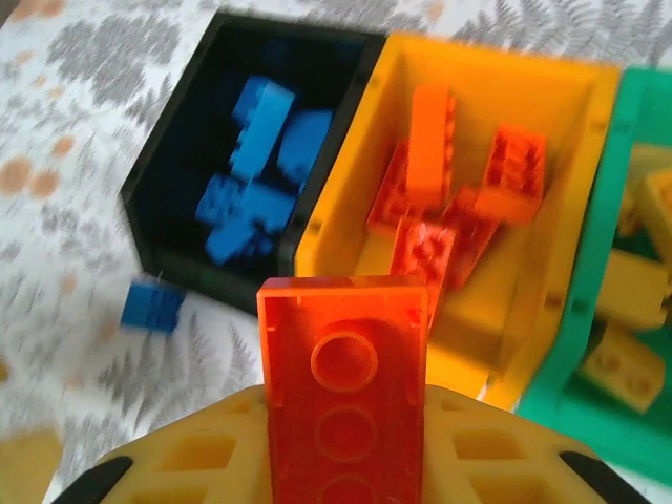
<question>Once the picture is given a quarter turn to the left, is the blue lego at [152, 303] positioned higher or lower than the red-orange lego at [343, 340]?</question>
<answer>lower</answer>
<question>Is a left pan the correct fix for the orange-yellow bin at [494, 335] being off-centre?</question>
<answer>no</answer>
<question>With view-space z negative in front of the camera, would the blue lego at [152, 303] or the red-orange lego at [343, 340] have a z of greater magnitude? Answer the red-orange lego at [343, 340] or the blue lego at [152, 303].</question>
<answer>the blue lego</answer>
<question>Which way does the red-orange lego at [343, 340] slide in the picture if it's pulled toward the blue lego at [152, 303], right or left?</question>
<answer>left</answer>
<question>Stretching a string straight from the camera to each, which of the red-orange lego at [343, 340] or the blue lego at [152, 303] needs less string?</question>
<answer>the red-orange lego</answer>
